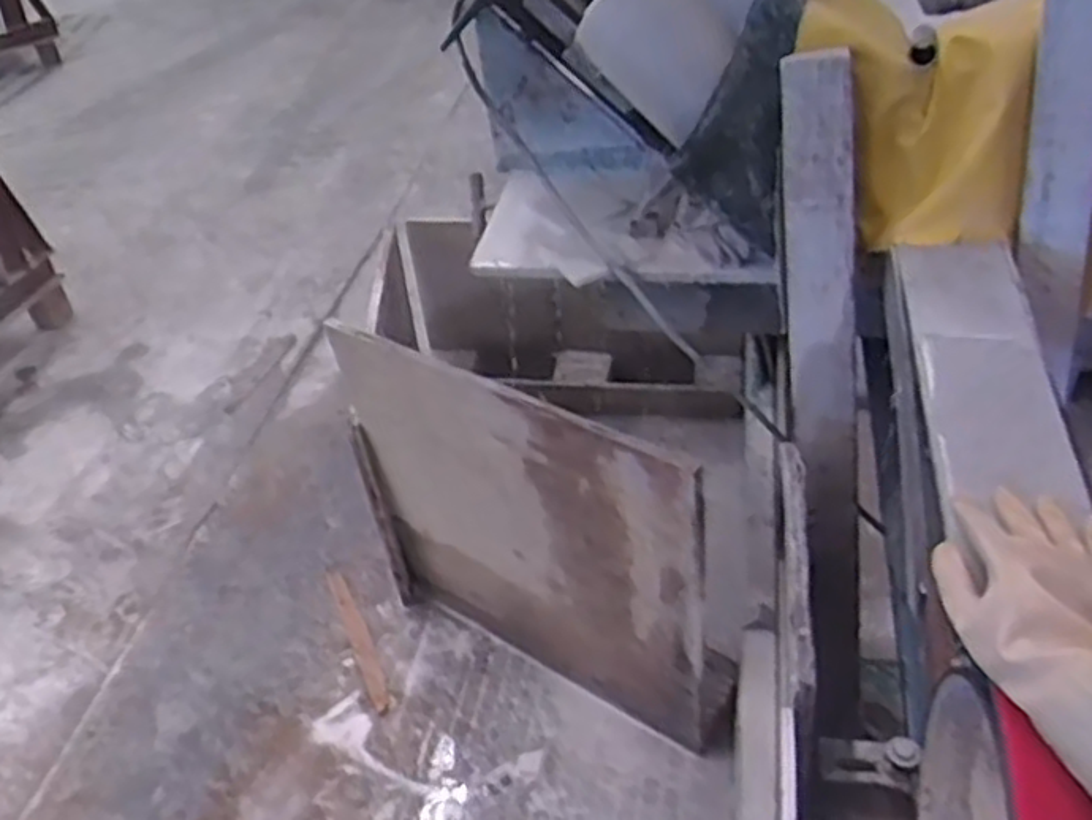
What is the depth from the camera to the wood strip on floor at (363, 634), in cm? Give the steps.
Edge pixels: (335, 570), (386, 712)
Real span parallel to the image plane: about 25.4 cm
Span in pixels = sqrt((386 - 335)^2 + (712 - 570)^2) = 151 px
Focal length: about 950 px
Distance = focal length * real span / span in pixels = 950 * 25.4 / 151 = 159.8 cm
